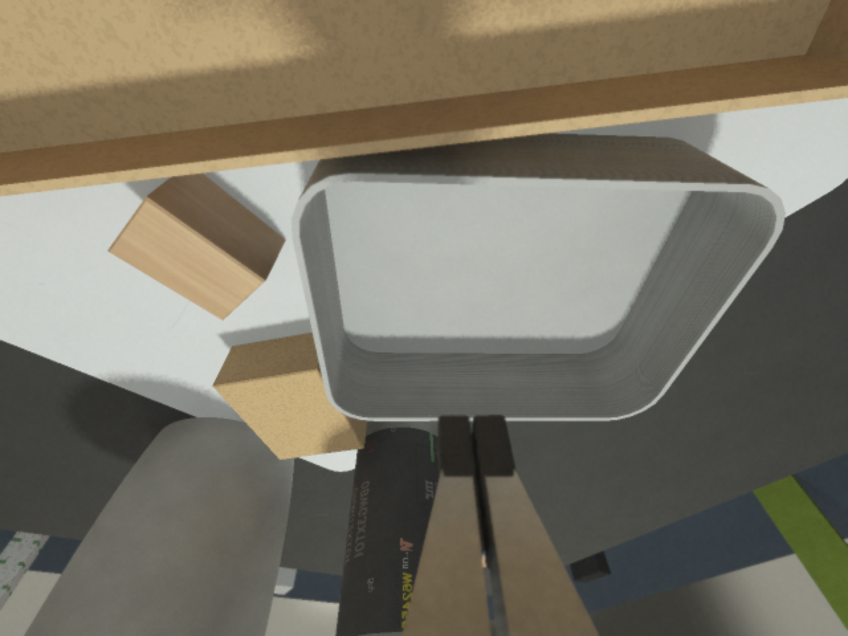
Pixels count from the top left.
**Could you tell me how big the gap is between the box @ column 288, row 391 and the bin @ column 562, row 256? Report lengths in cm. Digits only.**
0.8

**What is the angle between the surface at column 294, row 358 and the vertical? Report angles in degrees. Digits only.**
0

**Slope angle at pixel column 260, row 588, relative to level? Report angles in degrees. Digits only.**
89

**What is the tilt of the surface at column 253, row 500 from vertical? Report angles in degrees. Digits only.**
4

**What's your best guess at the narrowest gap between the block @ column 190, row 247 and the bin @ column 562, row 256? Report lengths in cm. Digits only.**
2.0

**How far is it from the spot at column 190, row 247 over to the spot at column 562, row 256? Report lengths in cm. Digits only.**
16.7

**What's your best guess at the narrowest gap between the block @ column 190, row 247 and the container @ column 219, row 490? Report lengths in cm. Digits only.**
13.4

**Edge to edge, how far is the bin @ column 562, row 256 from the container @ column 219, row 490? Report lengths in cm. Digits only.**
11.5

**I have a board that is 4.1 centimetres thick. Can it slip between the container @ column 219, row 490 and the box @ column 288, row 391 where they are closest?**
No

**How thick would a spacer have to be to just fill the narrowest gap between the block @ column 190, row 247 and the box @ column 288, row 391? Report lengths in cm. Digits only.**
4.5

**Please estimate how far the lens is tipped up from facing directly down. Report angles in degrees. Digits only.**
41

